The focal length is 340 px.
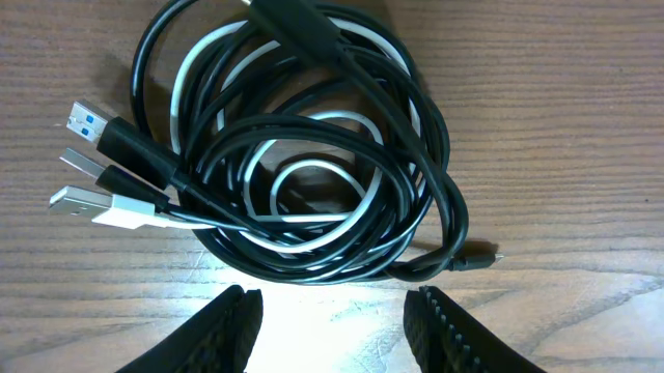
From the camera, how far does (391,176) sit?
0.123m

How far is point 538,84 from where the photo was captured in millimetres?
160

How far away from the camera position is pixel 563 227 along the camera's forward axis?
18.5cm

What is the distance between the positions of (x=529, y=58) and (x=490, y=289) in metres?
0.123

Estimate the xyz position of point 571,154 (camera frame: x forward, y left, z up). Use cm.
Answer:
(17.3, -12.2, 1.7)

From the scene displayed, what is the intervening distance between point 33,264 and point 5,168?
0.045m

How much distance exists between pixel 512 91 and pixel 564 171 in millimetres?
54

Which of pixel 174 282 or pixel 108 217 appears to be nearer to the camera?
pixel 108 217

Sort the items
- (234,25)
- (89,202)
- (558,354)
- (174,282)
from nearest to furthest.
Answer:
(89,202)
(234,25)
(174,282)
(558,354)

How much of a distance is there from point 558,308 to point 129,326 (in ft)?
0.786

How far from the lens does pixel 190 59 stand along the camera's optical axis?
0.128 metres

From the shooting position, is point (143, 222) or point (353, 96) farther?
point (353, 96)

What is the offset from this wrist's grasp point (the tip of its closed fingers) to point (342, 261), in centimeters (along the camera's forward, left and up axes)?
(4.1, -0.4, 0.4)

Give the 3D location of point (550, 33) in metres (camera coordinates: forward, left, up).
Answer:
(0.154, -0.100, 0.071)

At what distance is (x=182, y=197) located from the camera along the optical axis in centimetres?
13.1

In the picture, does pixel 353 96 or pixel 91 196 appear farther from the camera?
pixel 353 96

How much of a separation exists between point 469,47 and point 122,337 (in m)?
0.218

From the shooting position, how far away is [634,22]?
0.158 meters

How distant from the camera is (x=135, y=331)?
0.168 metres

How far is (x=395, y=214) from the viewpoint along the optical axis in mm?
134

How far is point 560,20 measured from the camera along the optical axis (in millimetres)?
153

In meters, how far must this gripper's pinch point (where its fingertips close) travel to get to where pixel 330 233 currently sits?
0.043

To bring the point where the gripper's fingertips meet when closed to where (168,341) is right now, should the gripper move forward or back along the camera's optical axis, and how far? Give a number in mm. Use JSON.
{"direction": "back", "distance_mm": 32}

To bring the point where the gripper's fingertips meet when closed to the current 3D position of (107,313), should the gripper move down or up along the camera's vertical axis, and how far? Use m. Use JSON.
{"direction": "down", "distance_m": 0.028}

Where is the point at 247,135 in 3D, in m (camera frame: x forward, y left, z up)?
(0.124, 0.032, 0.019)

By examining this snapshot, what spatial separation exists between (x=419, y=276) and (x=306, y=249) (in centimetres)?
4.8

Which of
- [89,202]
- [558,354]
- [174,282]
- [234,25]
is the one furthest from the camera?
[558,354]
